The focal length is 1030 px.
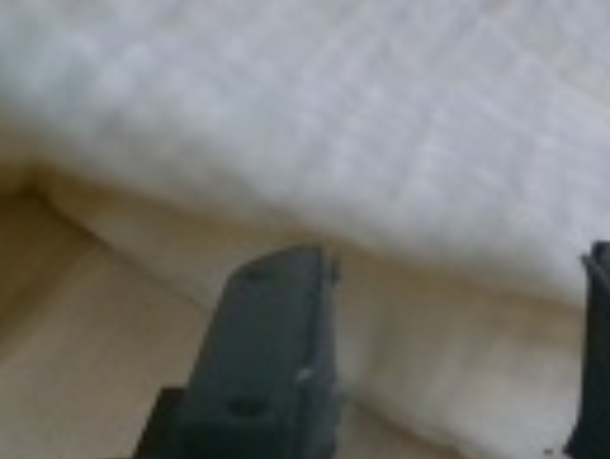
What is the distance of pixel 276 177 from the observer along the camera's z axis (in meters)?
0.120

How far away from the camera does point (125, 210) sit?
15.4 cm

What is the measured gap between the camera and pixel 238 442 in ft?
0.246

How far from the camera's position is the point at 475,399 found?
142 millimetres

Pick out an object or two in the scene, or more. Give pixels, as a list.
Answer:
- cloth (305, 7)

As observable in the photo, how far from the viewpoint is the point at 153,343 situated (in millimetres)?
146
